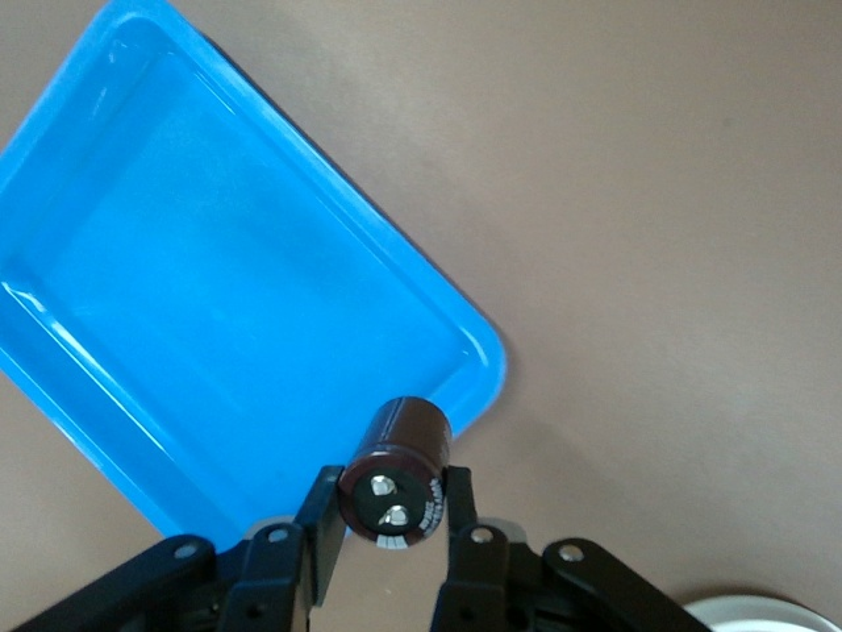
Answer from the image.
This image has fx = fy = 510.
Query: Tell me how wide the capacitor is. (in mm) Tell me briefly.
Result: Maybe 28 millimetres.
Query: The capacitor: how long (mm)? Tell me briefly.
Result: 48 millimetres end to end.
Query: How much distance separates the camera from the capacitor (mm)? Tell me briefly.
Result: 139 millimetres.
